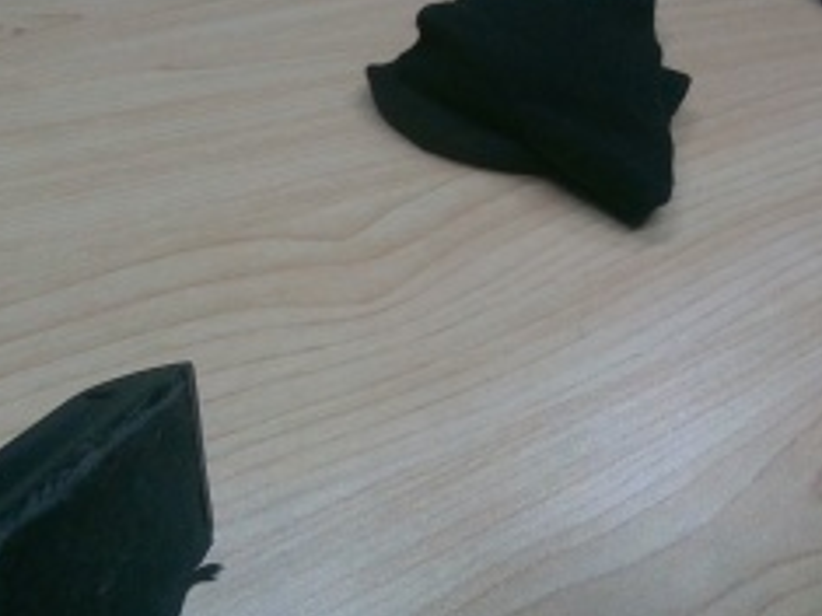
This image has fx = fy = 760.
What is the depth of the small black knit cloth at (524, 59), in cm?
22.0
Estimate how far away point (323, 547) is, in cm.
13.7
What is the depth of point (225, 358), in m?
0.165
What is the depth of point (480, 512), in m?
0.143
